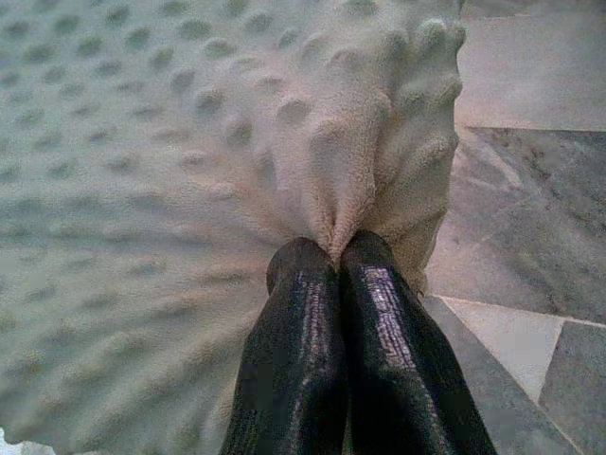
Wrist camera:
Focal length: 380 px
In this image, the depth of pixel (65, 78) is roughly 15 cm.
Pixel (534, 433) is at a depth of 43 cm.
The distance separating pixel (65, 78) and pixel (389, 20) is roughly 12 cm.
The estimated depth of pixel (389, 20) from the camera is 11 cm.
